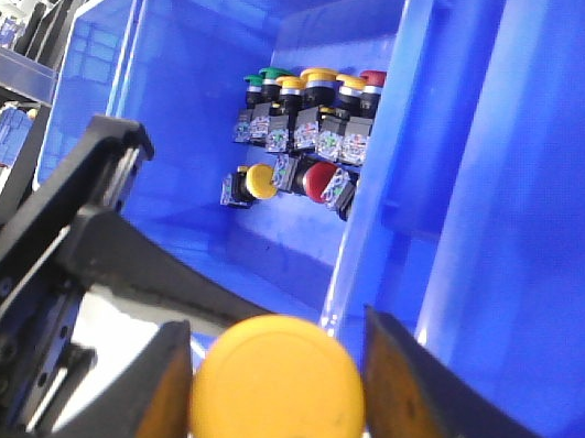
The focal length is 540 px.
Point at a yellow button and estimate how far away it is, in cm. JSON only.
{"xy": [277, 397], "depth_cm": 10.3}
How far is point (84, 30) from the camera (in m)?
1.002
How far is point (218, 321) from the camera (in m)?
0.157
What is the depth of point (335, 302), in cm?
21.0
